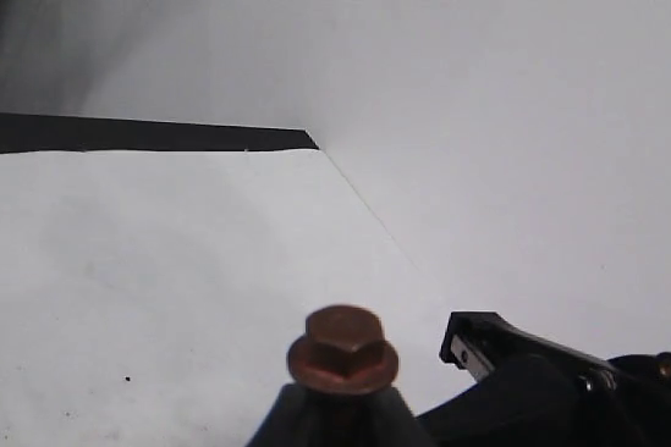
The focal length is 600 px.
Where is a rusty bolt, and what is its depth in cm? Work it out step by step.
Pixel: (345, 357)
Endpoints: (290, 350), (394, 350)
Size in pixels = 394 − 290 = 104 px
Physical size ≈ 1.8 cm
Depth = focal length × physical size ÷ size in pixels = 600 × 1.8 ÷ 104 = 10.4 cm
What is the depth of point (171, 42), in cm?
97.1
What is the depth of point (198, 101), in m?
0.967
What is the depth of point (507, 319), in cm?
74.8
